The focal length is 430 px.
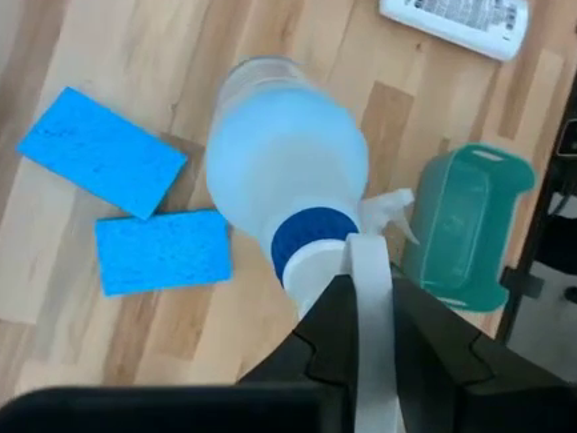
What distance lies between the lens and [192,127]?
0.39 m

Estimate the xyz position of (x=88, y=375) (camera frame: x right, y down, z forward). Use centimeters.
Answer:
(-17.1, 13.7, 38.8)

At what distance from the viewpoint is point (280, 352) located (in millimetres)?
68

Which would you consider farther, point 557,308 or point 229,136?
point 557,308

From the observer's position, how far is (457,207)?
0.44 metres

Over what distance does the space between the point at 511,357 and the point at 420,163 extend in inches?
15.63

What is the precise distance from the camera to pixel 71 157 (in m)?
0.35

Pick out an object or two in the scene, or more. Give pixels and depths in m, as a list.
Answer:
- blue collar (313, 235): 0.137 m

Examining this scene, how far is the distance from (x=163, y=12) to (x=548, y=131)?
16.51 inches

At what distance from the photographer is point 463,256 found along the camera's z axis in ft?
1.47

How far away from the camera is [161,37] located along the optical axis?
379mm

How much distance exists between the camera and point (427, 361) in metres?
0.07

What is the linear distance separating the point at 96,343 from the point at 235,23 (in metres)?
0.30

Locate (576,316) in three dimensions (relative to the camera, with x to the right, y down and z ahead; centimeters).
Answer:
(107.6, 37.5, 149.0)

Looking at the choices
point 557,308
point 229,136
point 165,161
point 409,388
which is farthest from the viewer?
point 557,308

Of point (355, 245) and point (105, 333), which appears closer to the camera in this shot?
point (355, 245)

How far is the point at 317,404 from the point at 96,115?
0.37 m

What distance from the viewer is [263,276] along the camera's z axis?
1.355 ft
